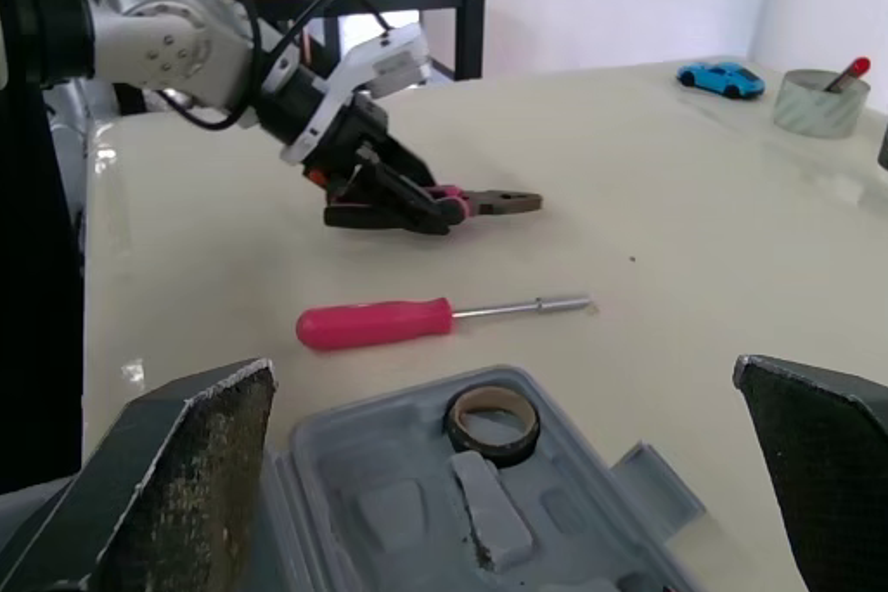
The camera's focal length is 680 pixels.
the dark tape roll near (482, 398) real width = 4 centimetres.
